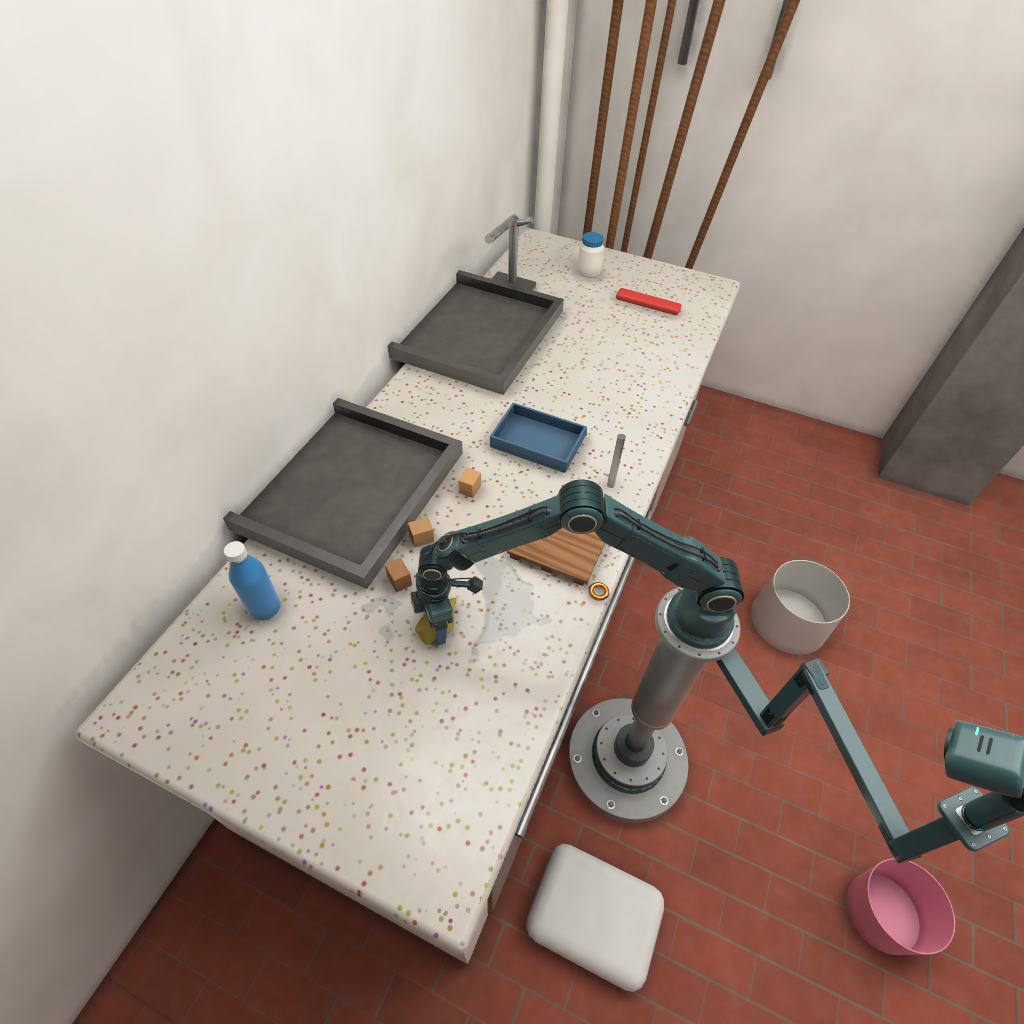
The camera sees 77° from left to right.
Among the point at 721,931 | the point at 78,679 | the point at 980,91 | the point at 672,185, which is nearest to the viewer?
the point at 78,679

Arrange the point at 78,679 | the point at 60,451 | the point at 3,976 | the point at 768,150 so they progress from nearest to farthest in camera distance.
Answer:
the point at 60,451 → the point at 78,679 → the point at 3,976 → the point at 768,150

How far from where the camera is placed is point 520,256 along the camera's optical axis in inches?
92.10

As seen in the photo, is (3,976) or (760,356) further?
(760,356)

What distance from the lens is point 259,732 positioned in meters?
1.23

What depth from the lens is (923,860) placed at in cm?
191.6

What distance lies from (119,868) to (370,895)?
93.4cm

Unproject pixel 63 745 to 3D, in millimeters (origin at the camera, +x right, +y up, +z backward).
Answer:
(-898, -467, -1280)

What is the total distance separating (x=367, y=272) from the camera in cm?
169.1

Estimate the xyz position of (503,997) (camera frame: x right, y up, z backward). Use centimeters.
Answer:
(-2.2, -127.7, -168.2)

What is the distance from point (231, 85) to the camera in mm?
1118

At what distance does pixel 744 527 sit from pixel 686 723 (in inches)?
36.51

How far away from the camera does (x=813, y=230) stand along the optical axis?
8.331ft

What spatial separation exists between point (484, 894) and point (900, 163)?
104.03 inches

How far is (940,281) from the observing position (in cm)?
248.0

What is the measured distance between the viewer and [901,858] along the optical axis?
90.3cm

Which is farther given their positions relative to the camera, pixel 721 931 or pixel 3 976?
pixel 721 931

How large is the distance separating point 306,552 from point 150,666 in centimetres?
38.0

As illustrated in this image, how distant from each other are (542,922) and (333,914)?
23.06 inches

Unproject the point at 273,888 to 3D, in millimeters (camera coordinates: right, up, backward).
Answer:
(-680, -1073, -1822)

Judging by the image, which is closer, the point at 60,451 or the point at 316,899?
the point at 60,451

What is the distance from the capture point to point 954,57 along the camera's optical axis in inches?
79.39

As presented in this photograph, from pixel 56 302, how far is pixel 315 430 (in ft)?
2.54
